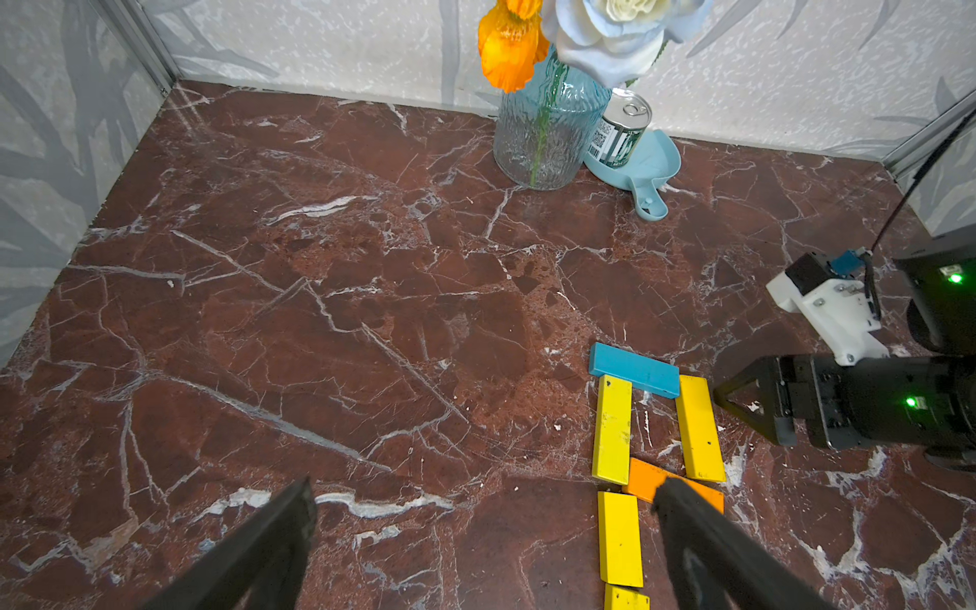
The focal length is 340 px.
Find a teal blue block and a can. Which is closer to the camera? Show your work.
Teal blue block: pixel (652, 375), depth ≈ 34.8 cm
Can: pixel (625, 121), depth ≈ 43.9 cm
Compare the depths: 34.8 < 43.9
Closer: teal blue block
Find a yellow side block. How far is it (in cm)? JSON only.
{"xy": [611, 443], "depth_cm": 31.3}
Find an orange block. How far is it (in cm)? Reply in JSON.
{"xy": [648, 477], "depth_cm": 30.5}
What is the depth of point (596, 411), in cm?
33.7
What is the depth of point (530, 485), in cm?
30.3
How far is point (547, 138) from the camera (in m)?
0.396
